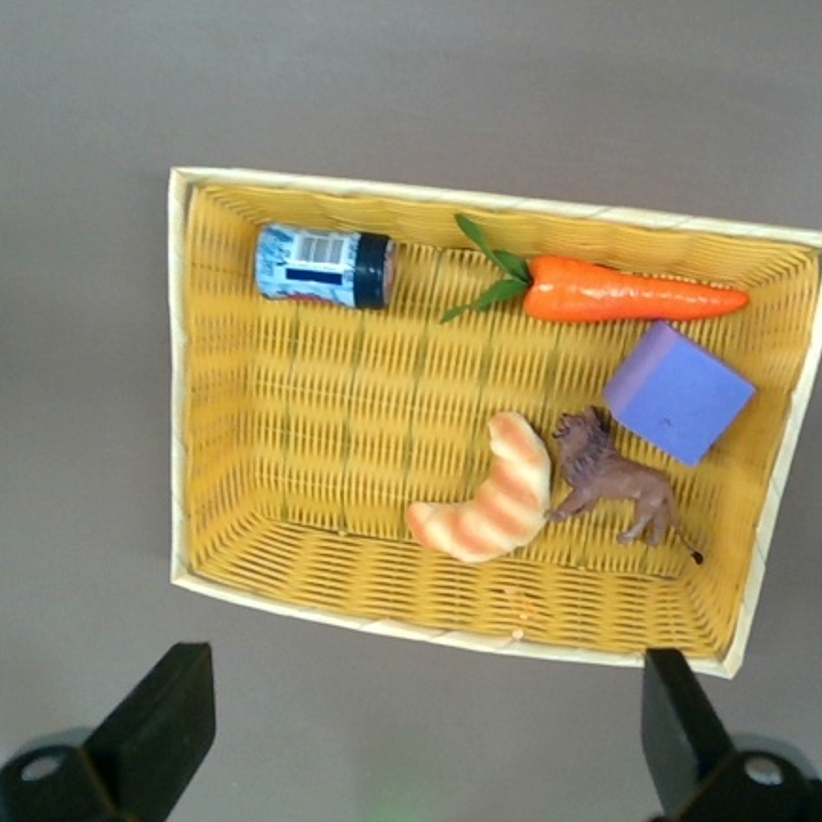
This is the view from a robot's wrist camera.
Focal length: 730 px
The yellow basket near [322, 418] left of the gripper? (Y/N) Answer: Y.
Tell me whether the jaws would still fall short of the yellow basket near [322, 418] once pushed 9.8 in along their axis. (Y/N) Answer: Y.
